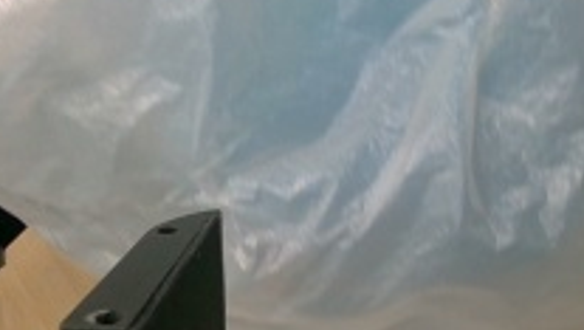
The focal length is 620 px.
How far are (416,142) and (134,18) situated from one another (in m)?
0.056

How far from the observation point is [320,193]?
0.116 m

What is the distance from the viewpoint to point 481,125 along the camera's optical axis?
107mm

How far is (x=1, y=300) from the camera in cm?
50.4

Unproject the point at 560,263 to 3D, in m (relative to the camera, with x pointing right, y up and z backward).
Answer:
(0.051, -0.019, -0.111)

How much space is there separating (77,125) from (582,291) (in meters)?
0.106

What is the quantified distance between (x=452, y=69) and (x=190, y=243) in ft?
0.185

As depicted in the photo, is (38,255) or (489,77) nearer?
(489,77)

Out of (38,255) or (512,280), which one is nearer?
(512,280)

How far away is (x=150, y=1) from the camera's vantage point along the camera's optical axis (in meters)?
0.116

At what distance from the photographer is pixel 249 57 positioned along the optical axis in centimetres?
11.8

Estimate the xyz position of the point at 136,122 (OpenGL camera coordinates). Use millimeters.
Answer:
(-30, 8, -123)

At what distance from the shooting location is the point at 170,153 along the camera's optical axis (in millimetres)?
124

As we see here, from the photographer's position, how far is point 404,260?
0.111 metres

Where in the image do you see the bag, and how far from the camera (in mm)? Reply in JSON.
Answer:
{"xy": [433, 80], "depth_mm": 111}

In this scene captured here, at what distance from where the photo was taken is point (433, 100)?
11.1 cm
